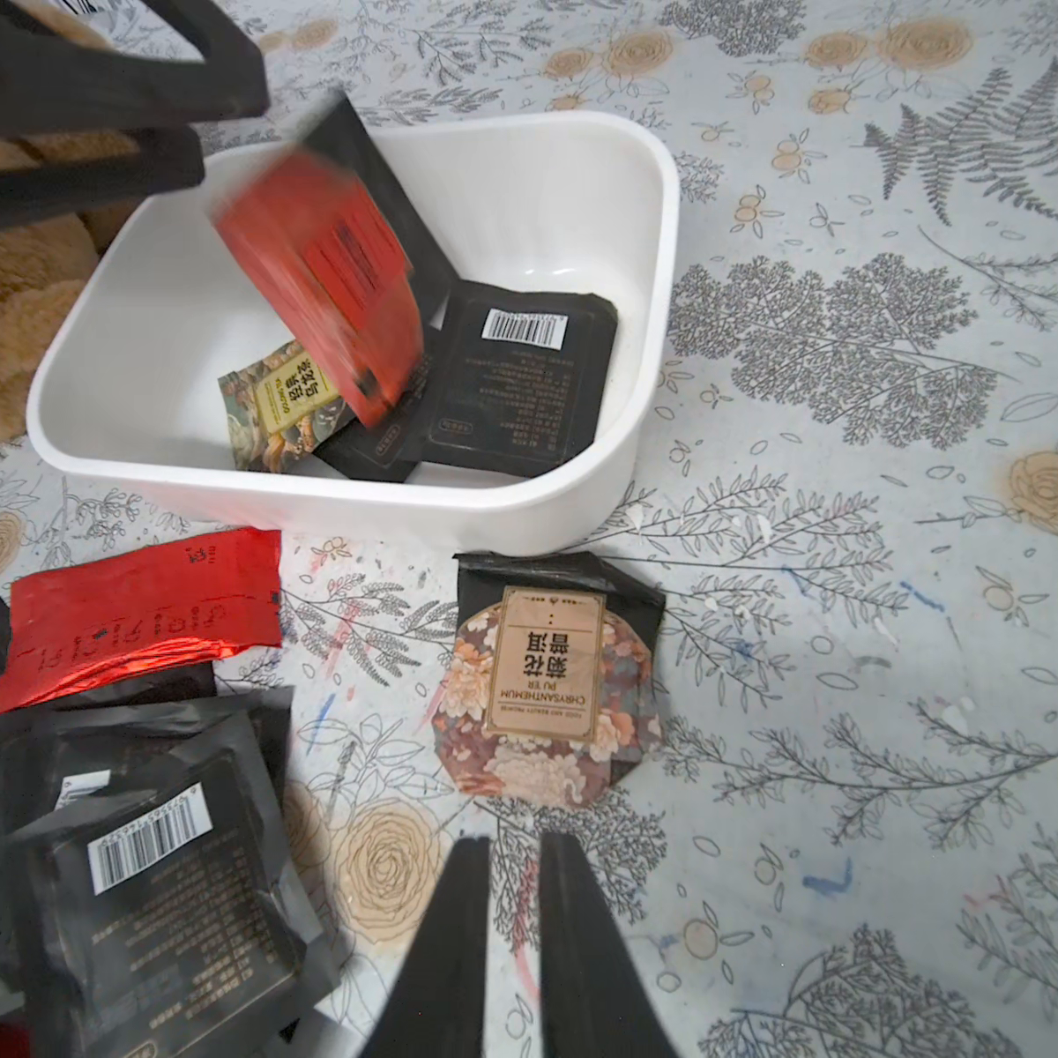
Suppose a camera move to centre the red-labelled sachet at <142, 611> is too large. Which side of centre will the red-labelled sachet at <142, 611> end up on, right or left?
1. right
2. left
1
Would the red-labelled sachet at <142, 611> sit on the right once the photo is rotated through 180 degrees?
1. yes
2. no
1
